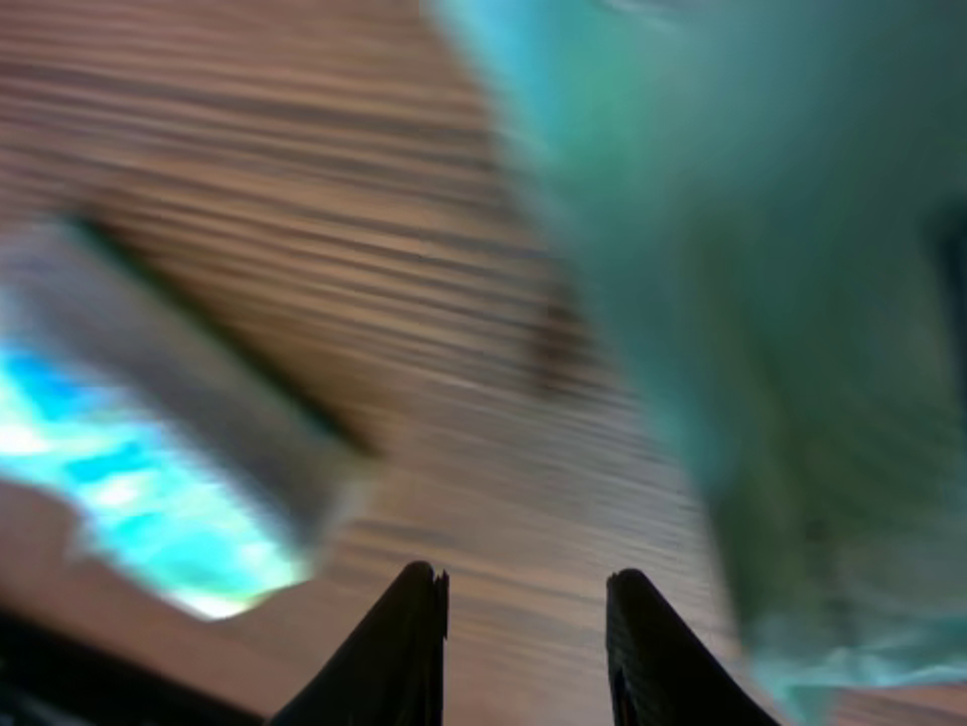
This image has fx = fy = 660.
Which way must you shift to be aligned with the wipes packet at x=855, y=190: left or right? Tell me briefly. Answer: Looks like right.
I want to know how far the wipes packet at x=855, y=190 is from the camera. [cm] Roughly is fine. Tell me briefly. Answer: Looks like 7 cm.
